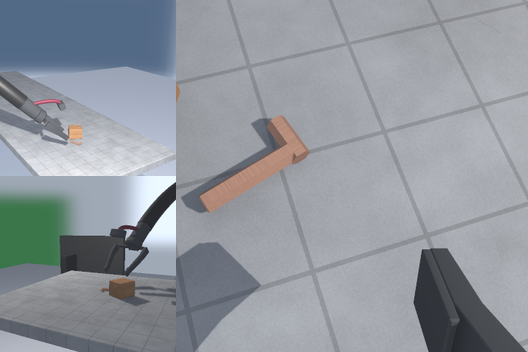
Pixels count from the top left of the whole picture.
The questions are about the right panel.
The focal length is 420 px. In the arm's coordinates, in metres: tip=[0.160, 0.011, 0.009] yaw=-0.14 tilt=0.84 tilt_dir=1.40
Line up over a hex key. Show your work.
Hex key: at (260, 167)
Going straight down, the gripper lands at: (274, 292)
Gap right in the image ≈ -0.007 m
Gap up in the image ≈ 0.047 m
Image right, in the arm's axes = (cos(yaw), sin(yaw)) = (cos(-0.14), sin(-0.14)) = (0.990, -0.140)
Image up, in the arm's axes = (-sin(yaw), cos(yaw)) = (0.140, 0.990)
Move = gap right * image right + gap up * image up = -0.007 * (0.990, -0.140) + 0.047 * (0.140, 0.990) = (0.000, 0.048) m
Target = tip + move = (0.160, 0.011) + (0.000, 0.048) = (0.160, 0.059) m
Length of the move = sqrt(0.000^2 + 0.048^2) = 0.048 m
Lined up already (within 0.02 m)? 0.048 >= 0.02, so no
